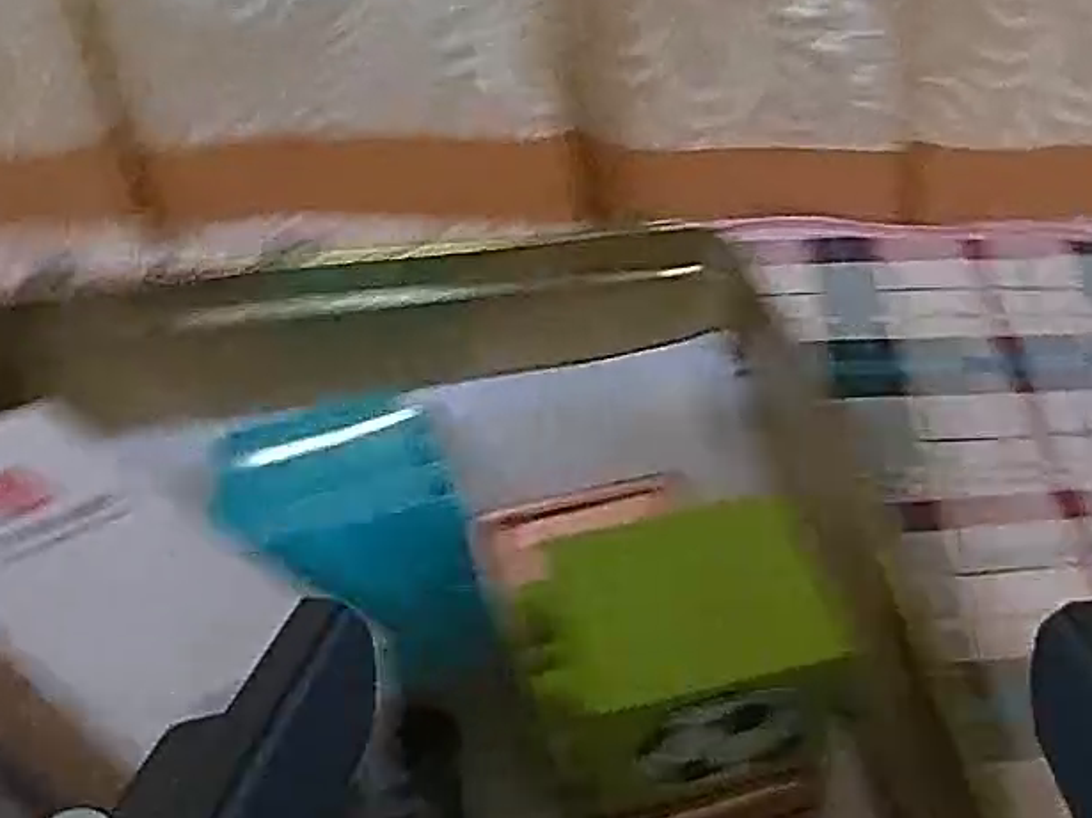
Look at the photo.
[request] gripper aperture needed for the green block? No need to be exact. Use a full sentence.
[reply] A grasp on the green block requires a jaw opening of about 45 mm.
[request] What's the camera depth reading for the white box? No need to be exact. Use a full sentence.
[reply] The camera sees the white box at a depth of 124 mm.
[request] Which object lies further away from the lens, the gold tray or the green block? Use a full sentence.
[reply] Seen from the camera, of the gold tray and the green block the further one is the gold tray.
